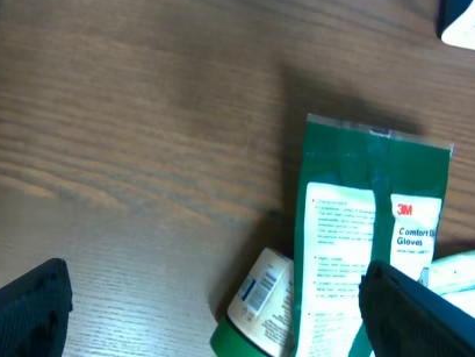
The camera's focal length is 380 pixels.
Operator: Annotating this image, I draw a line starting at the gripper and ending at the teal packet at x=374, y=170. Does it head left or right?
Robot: right
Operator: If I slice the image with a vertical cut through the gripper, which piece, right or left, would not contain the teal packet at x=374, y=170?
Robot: left
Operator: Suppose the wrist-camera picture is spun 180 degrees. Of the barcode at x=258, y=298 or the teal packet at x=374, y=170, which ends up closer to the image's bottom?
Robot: the teal packet
